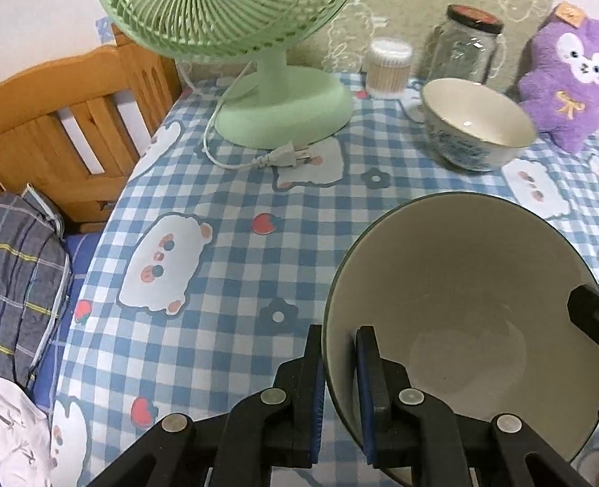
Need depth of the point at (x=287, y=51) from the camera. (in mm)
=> approximately 413 mm
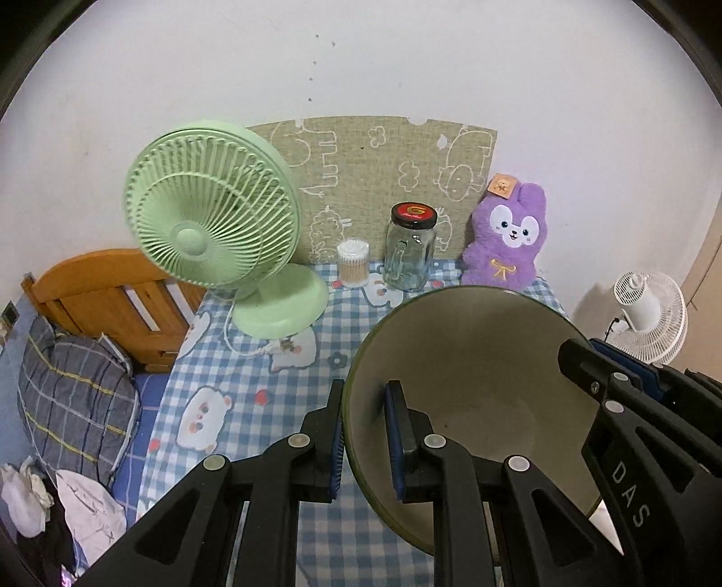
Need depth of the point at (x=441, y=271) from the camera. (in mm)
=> approximately 526 mm
